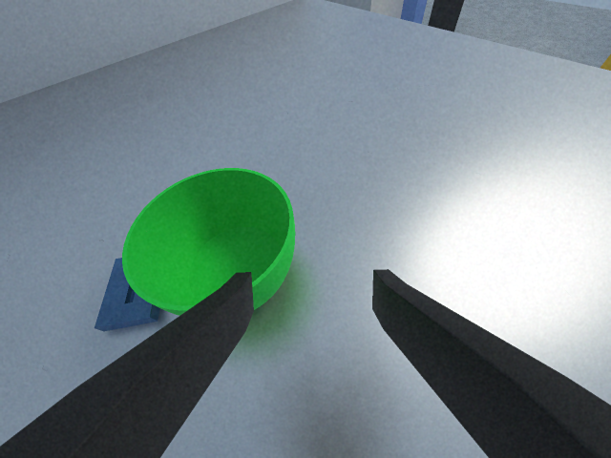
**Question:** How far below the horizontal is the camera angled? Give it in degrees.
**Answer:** ~55°

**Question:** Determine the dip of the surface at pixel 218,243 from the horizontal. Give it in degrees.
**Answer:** ~0°

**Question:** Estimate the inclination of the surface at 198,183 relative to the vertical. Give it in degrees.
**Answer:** ~2°

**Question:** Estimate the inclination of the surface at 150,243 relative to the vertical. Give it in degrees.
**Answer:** ~7°

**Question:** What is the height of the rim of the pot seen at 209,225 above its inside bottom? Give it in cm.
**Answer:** ~6.7 centimetres

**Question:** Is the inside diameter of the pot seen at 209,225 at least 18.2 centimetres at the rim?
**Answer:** no

